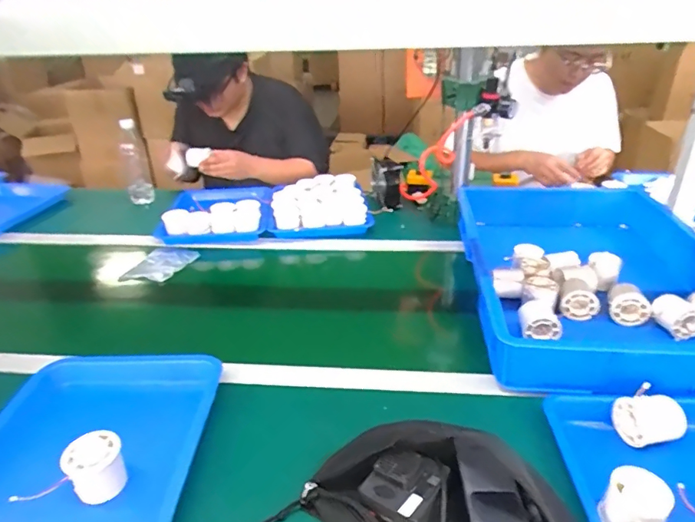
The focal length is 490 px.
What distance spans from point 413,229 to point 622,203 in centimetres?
46.9

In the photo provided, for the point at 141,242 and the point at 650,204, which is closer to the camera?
the point at 650,204

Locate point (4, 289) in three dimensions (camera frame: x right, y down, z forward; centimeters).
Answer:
(-71.5, 6.0, 101.0)

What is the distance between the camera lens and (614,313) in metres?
0.785

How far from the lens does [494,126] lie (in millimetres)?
1054

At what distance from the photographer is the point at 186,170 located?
1.341m

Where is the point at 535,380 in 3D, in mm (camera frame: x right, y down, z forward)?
(256, 163, 663)

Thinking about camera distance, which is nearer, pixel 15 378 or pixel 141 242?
pixel 15 378

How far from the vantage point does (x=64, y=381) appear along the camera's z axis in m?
0.685

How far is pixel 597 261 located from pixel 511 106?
0.368m

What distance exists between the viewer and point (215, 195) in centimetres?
129.3

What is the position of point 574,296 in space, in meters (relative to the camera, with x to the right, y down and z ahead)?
(0.372, 0.058, 0.793)

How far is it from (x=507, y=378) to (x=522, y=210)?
0.573m

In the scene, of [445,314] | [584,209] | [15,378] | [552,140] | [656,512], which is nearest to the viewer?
[656,512]

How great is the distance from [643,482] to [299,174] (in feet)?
4.019

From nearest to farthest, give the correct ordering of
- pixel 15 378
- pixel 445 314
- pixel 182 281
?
pixel 15 378, pixel 182 281, pixel 445 314

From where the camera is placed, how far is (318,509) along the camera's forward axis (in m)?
0.521

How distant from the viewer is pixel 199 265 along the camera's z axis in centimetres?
107.4

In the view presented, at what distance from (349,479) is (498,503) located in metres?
0.155

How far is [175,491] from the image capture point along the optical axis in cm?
51.4

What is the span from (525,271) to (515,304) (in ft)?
0.214

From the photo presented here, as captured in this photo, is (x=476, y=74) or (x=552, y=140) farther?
(x=552, y=140)

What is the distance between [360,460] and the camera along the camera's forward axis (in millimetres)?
545
